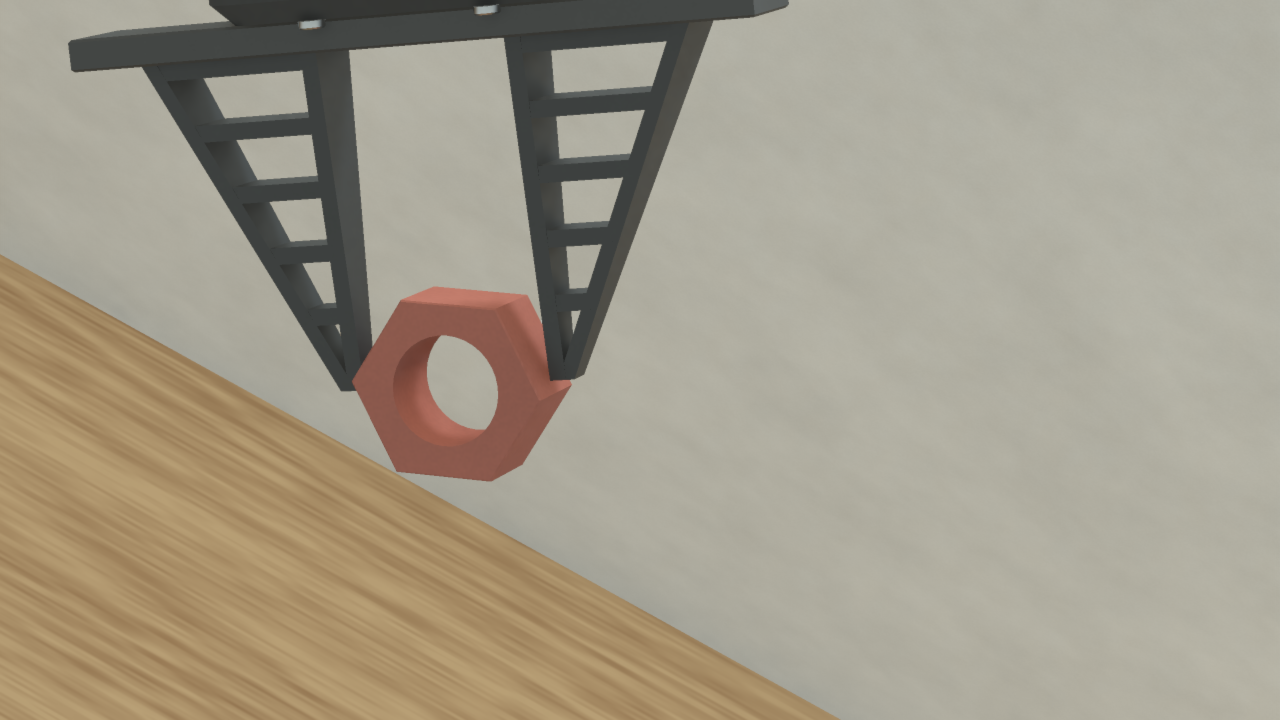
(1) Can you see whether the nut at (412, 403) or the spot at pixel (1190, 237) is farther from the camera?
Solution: The spot at pixel (1190, 237).
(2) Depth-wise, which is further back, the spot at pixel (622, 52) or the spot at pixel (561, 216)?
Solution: The spot at pixel (622, 52).
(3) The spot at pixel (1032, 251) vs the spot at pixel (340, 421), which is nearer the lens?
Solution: The spot at pixel (1032, 251).
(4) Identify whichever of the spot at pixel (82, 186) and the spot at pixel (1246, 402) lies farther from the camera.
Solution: The spot at pixel (82, 186).
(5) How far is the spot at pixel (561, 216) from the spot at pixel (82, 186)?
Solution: 3.7 ft.
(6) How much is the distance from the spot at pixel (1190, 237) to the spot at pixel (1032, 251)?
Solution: 0.3 ft.
